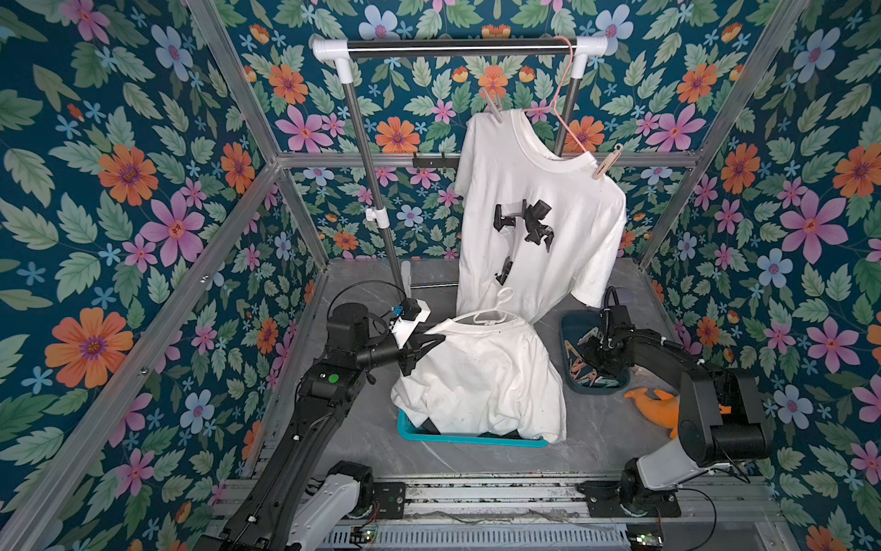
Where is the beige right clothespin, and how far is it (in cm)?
(610, 162), 59.1 cm
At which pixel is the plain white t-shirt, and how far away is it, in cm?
(490, 372), 75.5 cm
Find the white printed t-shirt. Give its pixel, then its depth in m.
(539, 223), 0.768 m
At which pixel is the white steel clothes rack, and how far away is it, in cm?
(344, 52), 52.6 cm
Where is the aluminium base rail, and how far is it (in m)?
(490, 512), 0.741 m
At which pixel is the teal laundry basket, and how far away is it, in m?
(426, 434), 0.807 m
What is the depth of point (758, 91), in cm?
78.7
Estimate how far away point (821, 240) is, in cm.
64.9
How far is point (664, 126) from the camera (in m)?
0.894
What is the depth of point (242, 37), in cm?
74.1
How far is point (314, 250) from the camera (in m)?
1.193
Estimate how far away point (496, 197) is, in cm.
83.3
